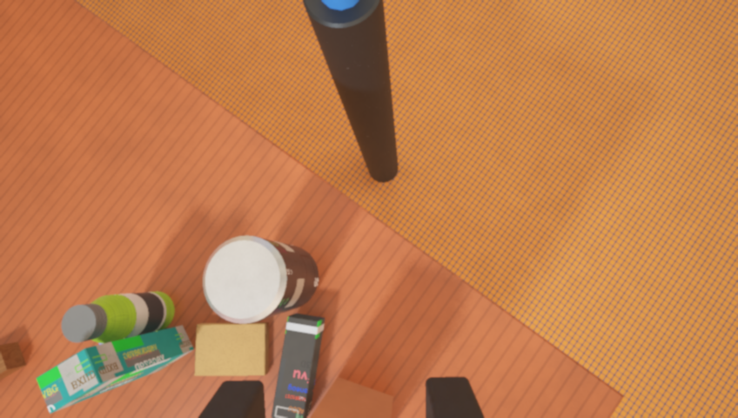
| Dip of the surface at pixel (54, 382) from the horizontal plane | 0 deg |
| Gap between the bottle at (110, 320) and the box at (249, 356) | 3 cm |
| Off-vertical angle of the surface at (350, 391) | 0 deg |
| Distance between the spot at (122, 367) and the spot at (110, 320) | 5 cm |
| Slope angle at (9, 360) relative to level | 89 deg |
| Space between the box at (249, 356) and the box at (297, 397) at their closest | 2 cm |
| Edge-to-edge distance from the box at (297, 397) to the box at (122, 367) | 10 cm |
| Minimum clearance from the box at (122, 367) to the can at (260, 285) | 9 cm |
